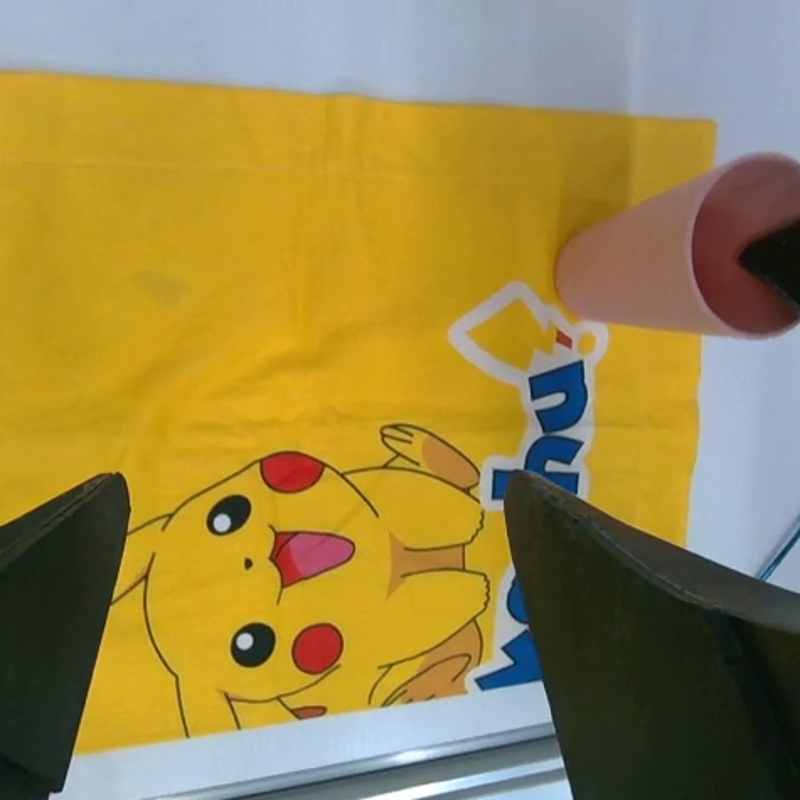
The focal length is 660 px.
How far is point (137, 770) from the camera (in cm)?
41.0
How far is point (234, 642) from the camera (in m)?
0.410
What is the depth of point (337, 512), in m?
0.412
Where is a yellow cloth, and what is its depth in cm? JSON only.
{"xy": [169, 285], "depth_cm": 37.0}
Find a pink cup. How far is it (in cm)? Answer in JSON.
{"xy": [659, 265], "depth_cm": 32.7}
